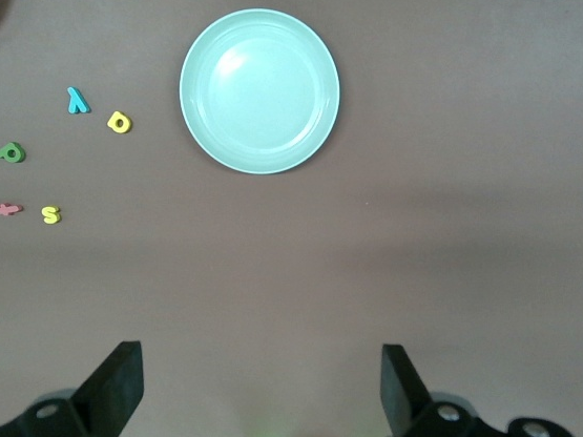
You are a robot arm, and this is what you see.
what sideways move puts the gripper in line with the blue plate at x=258, y=78? In metres, please.
Answer:
left by 0.029
How far forward, along the gripper's axis, is the blue plate at x=258, y=78 from the tips of the jaws? In metres, please.
Answer:
0.379
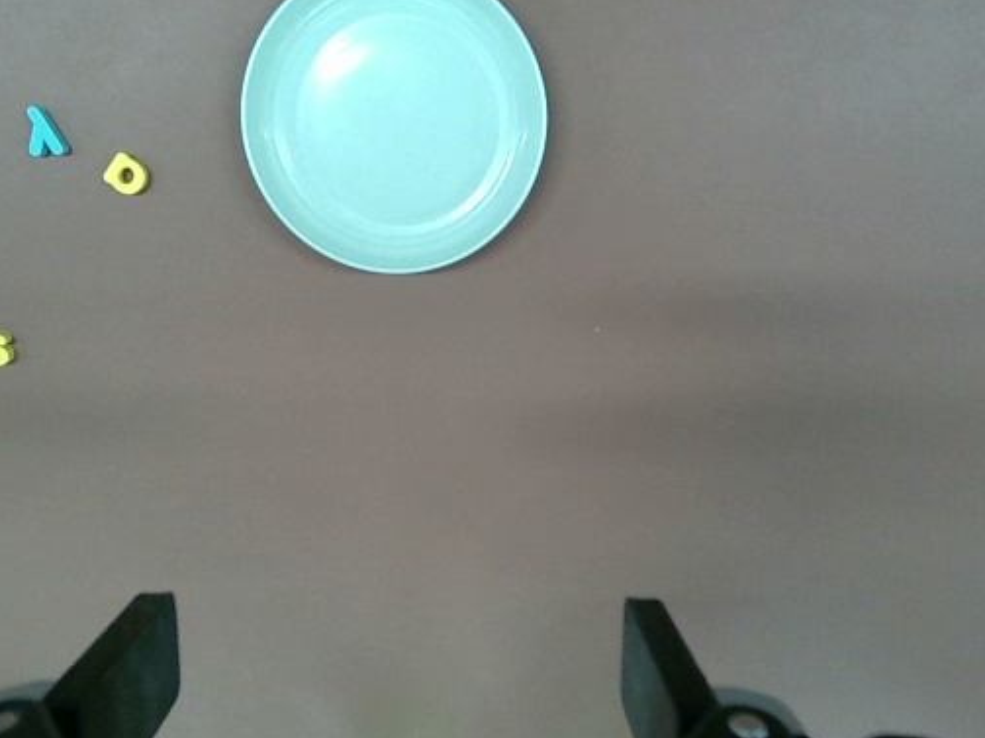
what sideways move puts the gripper in line with the blue plate at x=394, y=120? In metres, please.
Answer:
left by 0.028
How far forward, along the gripper's axis, is the blue plate at x=394, y=120 from the tips of the jaws? In metres, please.
Answer:
0.369
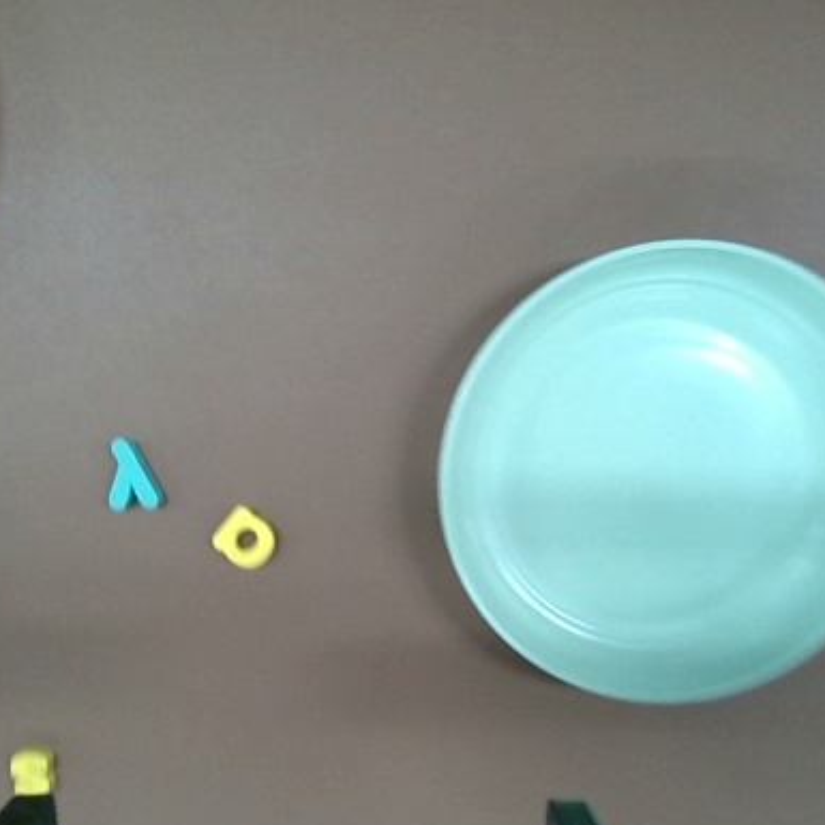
what sideways move puts the gripper in line with the mint-green plate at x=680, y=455? In metres, please.
Answer:
right by 0.155
How far forward, along the gripper's axis, is the mint-green plate from the tips of the jaws? In metres, please.
Answer:
0.214
